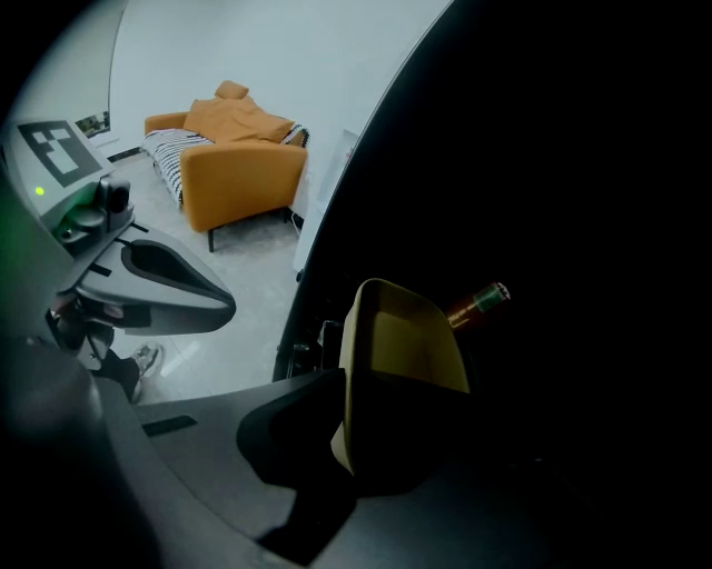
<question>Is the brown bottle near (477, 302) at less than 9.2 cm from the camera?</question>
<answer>nope</answer>
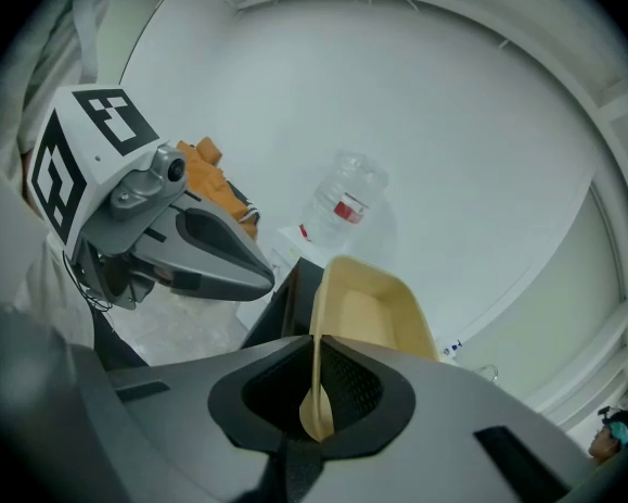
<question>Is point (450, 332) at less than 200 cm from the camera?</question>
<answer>yep</answer>
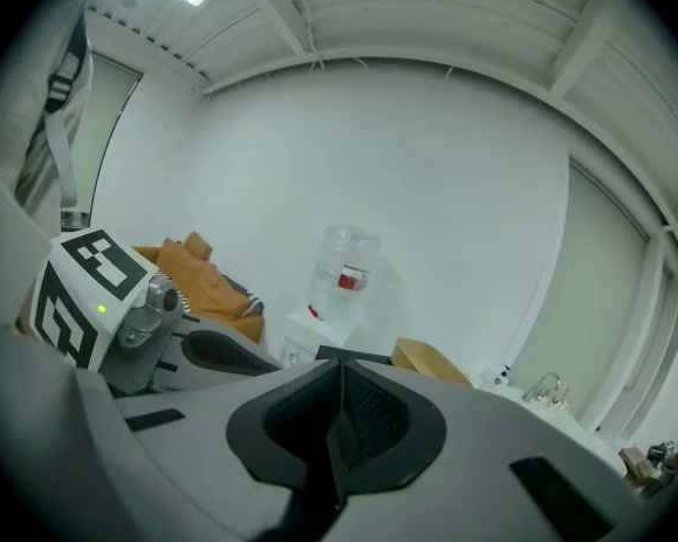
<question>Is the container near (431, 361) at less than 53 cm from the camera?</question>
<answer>yep</answer>
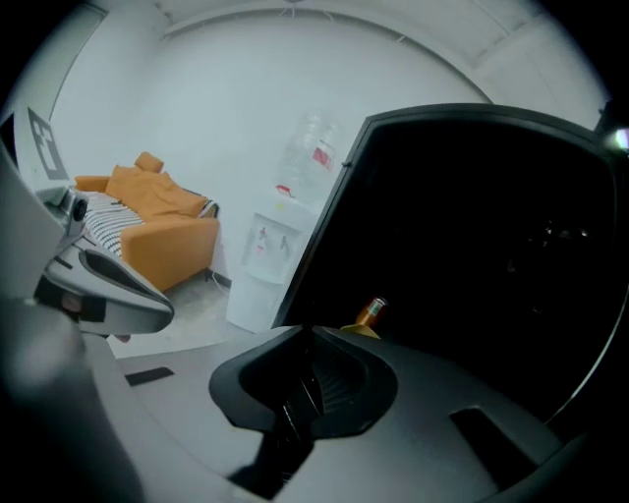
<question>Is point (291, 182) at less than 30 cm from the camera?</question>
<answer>nope</answer>
